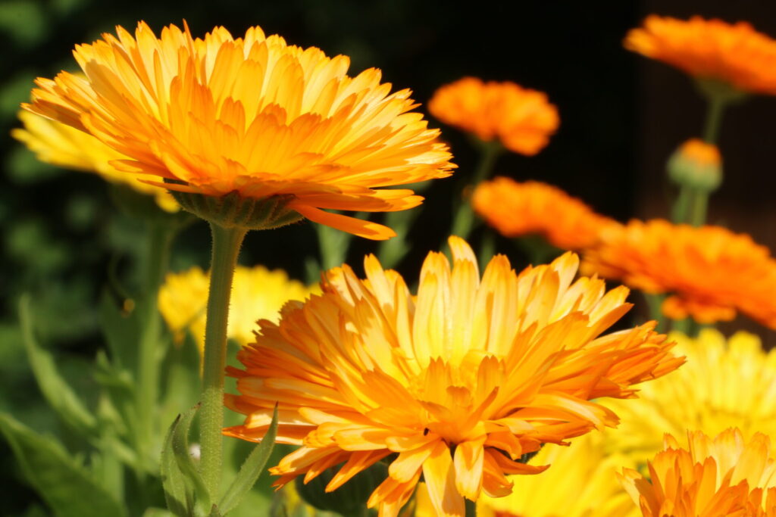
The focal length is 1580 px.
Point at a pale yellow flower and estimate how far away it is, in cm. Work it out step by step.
Pixel: (81, 154)
Edges: (19, 117), (179, 207)
Size in the image = sqrt((179 - 19)^2 + (207 - 117)^2) = 184 px
True size ≈ 3.5 cm
Depth = focal length * true size / size in the image = 1580 * 3.5 / 184 = 30.1 cm
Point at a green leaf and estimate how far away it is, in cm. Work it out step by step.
Pixel: (53, 378)
Edges: (19, 303), (84, 434)
Size in the image = sqrt((84 - 19)^2 + (434 - 303)^2) = 146 px
True size ≈ 2.9 cm
Depth = focal length * true size / size in the image = 1580 * 2.9 / 146 = 31.4 cm
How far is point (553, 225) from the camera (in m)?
0.391
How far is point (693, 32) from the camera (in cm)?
40.7
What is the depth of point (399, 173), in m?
0.194
